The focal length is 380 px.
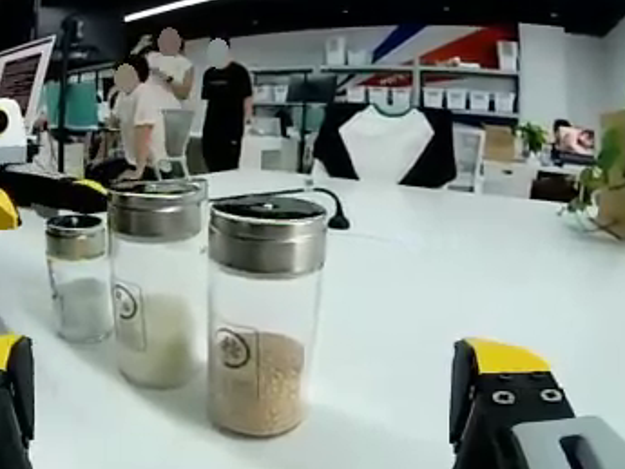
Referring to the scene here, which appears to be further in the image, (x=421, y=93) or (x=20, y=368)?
(x=421, y=93)

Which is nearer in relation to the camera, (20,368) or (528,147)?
(20,368)

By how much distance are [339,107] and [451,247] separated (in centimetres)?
85.2

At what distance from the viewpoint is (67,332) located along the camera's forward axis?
23.2 cm

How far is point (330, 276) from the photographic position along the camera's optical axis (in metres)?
0.417

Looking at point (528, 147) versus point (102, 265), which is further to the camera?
point (528, 147)

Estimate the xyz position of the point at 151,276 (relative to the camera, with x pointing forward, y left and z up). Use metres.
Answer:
(0.185, 0.082, -0.024)

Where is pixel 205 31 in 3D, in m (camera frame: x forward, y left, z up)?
(4.855, 1.498, 2.952)

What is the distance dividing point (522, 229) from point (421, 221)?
209 millimetres

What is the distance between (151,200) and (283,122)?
203.75 inches

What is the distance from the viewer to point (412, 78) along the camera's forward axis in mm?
4630

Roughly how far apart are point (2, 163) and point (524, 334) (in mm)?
489

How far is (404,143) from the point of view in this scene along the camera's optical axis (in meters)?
1.176

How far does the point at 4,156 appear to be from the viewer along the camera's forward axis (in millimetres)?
253

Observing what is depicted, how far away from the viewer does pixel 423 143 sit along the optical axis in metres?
1.146

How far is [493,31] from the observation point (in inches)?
161.23

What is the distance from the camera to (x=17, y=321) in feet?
0.766
